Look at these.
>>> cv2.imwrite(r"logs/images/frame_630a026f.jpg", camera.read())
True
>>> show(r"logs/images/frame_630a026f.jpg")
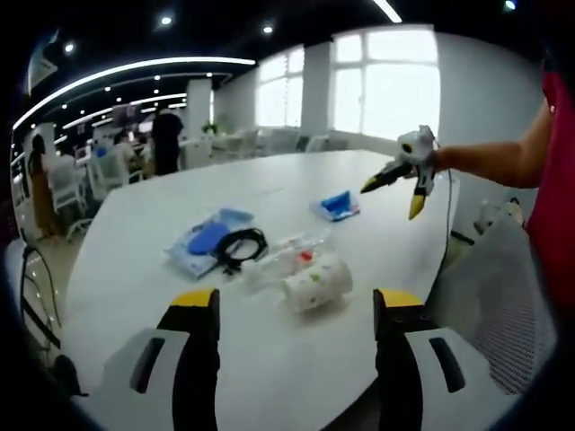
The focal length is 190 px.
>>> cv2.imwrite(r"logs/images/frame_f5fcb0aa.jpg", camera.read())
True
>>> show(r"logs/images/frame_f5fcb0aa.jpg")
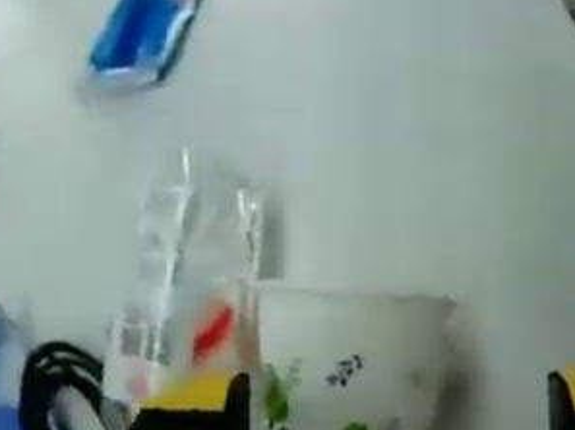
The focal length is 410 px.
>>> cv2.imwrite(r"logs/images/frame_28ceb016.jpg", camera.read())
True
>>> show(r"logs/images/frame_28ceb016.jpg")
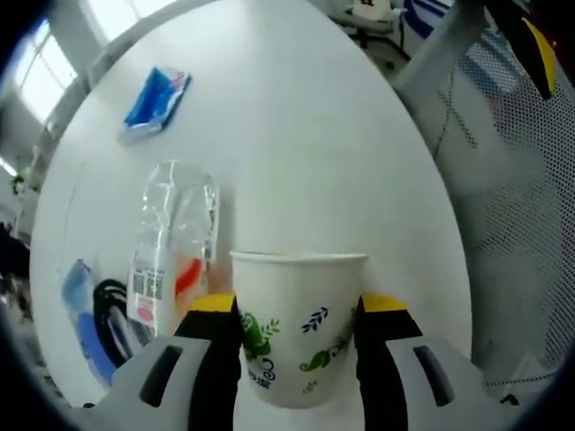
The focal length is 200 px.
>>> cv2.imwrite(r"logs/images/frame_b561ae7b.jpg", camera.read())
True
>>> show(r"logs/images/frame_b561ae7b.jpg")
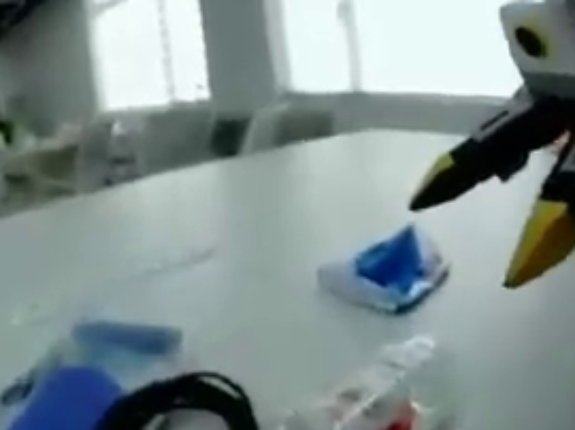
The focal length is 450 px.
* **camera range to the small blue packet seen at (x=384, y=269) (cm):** 45
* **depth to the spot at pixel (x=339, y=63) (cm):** 275
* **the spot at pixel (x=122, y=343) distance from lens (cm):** 33
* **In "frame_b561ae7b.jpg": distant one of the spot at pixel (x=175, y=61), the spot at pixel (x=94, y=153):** spot at pixel (x=175, y=61)
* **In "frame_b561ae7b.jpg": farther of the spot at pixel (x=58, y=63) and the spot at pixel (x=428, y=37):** spot at pixel (x=58, y=63)
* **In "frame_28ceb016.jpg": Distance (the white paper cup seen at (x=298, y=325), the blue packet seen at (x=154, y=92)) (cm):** 34
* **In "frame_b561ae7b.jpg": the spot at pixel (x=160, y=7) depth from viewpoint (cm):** 356
